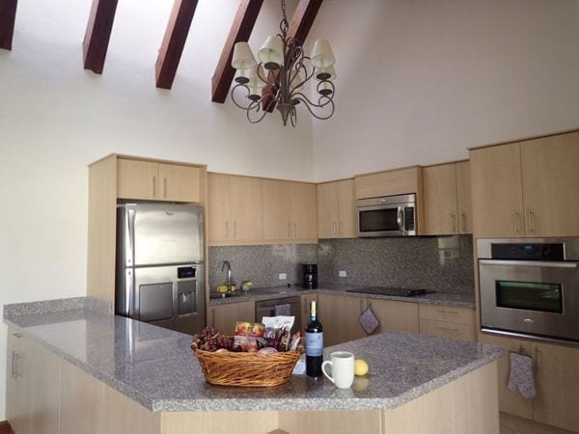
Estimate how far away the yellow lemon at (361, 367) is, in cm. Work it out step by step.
Endpoints: (361, 358), (361, 376)
Actual size ≈ 6.3 cm
Size in the image = 376 - 358 = 18 px
Focal length ≈ 420 px
Distance = focal length * actual size / size in the image = 420 * 6.3 / 18 = 147.0 cm
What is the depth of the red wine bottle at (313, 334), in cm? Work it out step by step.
Endpoints: (314, 300), (314, 377)
Actual size ≈ 27.3 cm
Size in the image = 377 - 300 = 77 px
Distance = focal length * actual size / size in the image = 420 * 27.3 / 77 = 148.9 cm
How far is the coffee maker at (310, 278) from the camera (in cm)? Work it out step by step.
Endpoints: (309, 263), (310, 289)
Actual size ≈ 30.6 cm
Size in the image = sqrt((310 - 309)^2 + (289 - 263)^2) = 26 px
Distance = focal length * actual size / size in the image = 420 * 30.6 / 26 = 494.3 cm
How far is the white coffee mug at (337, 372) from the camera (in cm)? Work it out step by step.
Endpoints: (339, 350), (339, 388)
Actual size ≈ 12.5 cm
Size in the image = 388 - 350 = 38 px
Distance = focal length * actual size / size in the image = 420 * 12.5 / 38 = 138.2 cm
